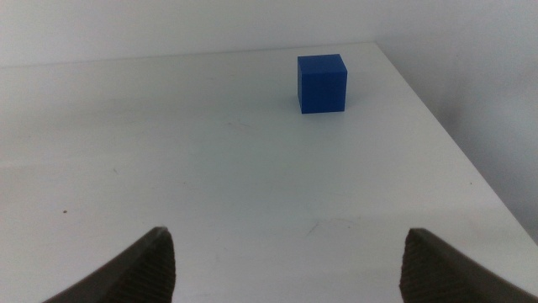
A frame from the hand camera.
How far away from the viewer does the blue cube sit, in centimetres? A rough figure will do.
About 42 centimetres
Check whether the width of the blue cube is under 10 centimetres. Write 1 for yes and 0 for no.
1
